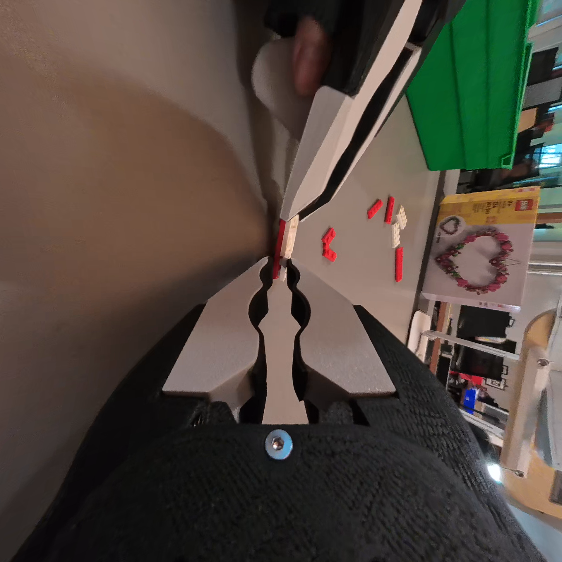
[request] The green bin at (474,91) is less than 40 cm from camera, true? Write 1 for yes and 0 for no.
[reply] 1
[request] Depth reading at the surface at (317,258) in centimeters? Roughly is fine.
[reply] 20
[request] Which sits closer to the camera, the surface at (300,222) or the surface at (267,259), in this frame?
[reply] surface at (267,259)
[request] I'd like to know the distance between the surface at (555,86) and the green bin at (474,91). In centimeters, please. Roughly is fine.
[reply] 376
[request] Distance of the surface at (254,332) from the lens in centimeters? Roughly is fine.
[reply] 8
